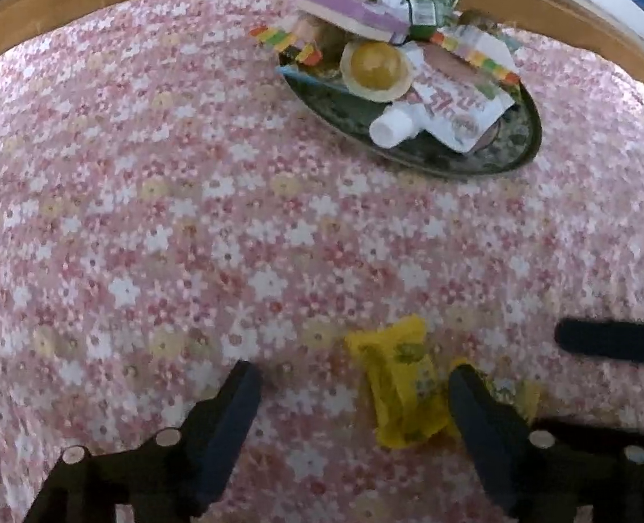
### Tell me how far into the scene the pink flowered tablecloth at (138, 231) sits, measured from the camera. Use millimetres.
Maybe 137 millimetres.

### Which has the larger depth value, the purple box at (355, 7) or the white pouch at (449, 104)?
Looks like the white pouch.

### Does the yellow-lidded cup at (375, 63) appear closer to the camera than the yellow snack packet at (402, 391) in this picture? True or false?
False.

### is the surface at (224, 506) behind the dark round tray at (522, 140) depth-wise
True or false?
False.

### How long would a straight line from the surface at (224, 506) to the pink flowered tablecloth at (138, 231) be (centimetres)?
Roughly 12 centimetres.

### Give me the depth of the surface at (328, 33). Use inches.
It's roughly 6 inches from the lens.

